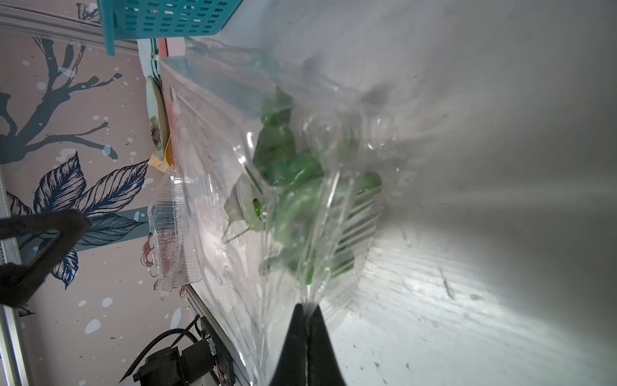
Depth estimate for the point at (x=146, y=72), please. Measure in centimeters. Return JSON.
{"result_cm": 55.1}
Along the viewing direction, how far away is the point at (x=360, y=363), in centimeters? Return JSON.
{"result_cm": 15.9}
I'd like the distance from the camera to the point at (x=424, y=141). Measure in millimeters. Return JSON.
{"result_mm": 102}
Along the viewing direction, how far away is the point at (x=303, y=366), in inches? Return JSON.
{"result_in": 2.5}
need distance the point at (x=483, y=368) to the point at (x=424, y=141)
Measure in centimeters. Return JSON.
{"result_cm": 10.1}
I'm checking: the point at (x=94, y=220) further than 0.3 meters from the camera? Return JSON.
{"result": true}
